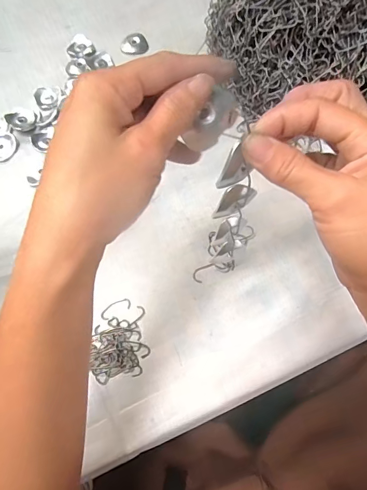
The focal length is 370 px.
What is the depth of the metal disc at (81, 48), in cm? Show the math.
Edge pixels: (66, 50), (96, 50)
Actual size ≈ 4.1 cm
Size in the image = 96 − 66 = 30 px
Distance = focal length × actual size / size in the image = 370 × 4.1 / 30 = 50.6 cm
